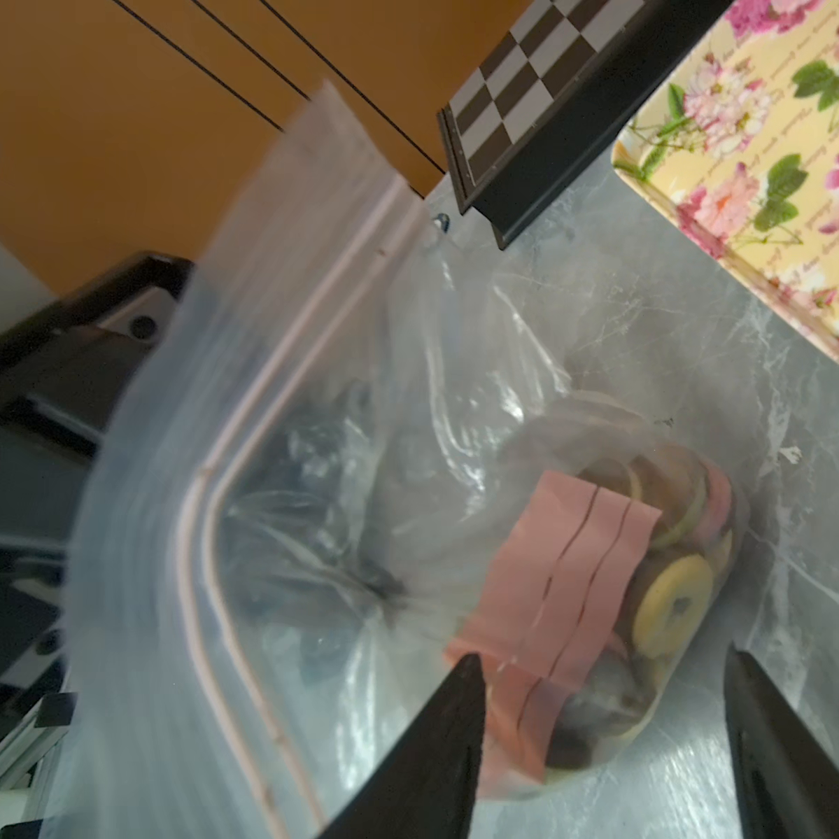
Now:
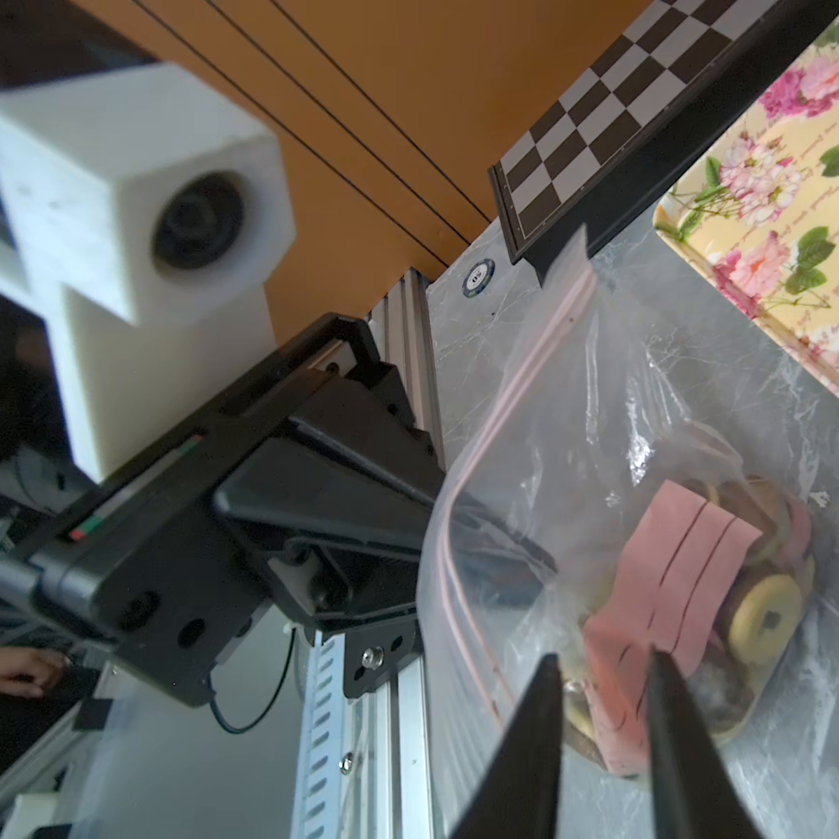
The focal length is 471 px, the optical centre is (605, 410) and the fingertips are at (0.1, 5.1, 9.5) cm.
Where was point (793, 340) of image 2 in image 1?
[762, 282]
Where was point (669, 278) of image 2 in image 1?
[631, 222]
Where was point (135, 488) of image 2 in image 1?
out of view
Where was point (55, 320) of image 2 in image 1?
out of view
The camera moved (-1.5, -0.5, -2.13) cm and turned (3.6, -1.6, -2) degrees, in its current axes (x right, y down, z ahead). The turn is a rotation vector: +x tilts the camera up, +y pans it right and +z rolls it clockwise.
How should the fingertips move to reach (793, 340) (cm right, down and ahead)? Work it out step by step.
Same point in image 1: (762, 282)
Lens distortion: small, but non-square pixels can throw off triangulation
Depth by eye ≈ 22.2 cm
Right of the camera ≈ 8.9 cm
Down from the camera ≈ -3.1 cm
Offset = (right, down, depth) - fingertips = (8.9, -3.1, 22.2) - (0.1, 5.1, 9.5) = (8.8, -8.2, 12.7) cm
Would the fingertips close on that exact spot? no
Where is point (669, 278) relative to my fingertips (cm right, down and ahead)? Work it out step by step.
Same point in image 1: (631, 222)
Lens distortion: small, but non-square pixels can throw off triangulation
Depth by eye ≈ 29.8 cm
Right of the camera ≈ 4.0 cm
Down from the camera ≈ -7.8 cm
Offset = (right, down, depth) - fingertips = (4.0, -7.8, 29.8) - (0.1, 5.1, 9.5) = (3.9, -12.9, 20.3) cm
Would the fingertips close on that exact spot? no
